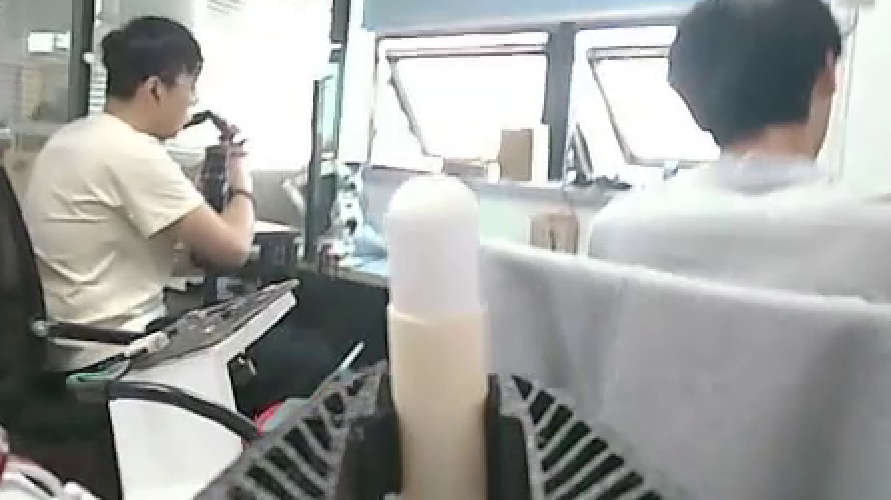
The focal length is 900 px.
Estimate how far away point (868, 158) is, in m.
2.30
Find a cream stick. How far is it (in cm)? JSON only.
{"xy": [437, 367], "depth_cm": 12.5}
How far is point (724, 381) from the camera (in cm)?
71.3
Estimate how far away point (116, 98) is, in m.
2.00
